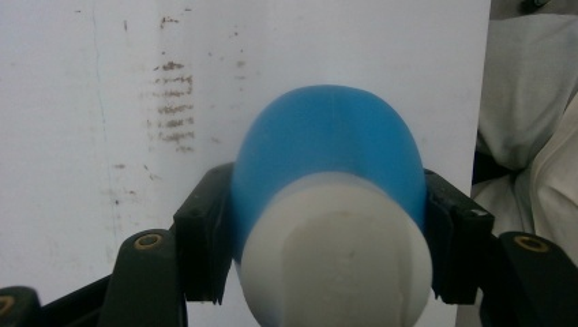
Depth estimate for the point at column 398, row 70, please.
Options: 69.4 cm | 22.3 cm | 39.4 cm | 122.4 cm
22.3 cm
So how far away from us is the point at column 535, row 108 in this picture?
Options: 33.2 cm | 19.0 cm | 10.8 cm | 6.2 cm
33.2 cm
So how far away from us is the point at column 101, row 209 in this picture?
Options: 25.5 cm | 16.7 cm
25.5 cm
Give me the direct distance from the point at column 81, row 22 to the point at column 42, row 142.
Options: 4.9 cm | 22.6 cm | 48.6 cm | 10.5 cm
10.5 cm
